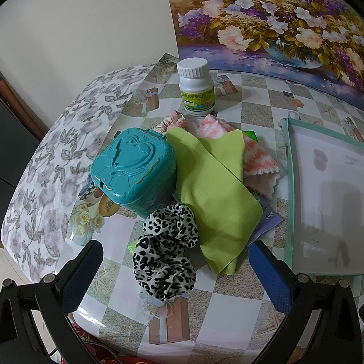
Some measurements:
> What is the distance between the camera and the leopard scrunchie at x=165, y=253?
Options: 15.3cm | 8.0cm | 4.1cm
15.3cm
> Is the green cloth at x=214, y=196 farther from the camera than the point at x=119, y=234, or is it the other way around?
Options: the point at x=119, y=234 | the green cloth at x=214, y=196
the point at x=119, y=234
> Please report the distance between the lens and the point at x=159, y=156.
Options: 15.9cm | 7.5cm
15.9cm
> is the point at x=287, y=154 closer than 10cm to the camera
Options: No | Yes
No
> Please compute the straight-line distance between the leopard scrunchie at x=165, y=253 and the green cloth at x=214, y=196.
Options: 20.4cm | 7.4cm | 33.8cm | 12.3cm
7.4cm
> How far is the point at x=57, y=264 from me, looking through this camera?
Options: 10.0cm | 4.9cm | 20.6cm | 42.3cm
20.6cm
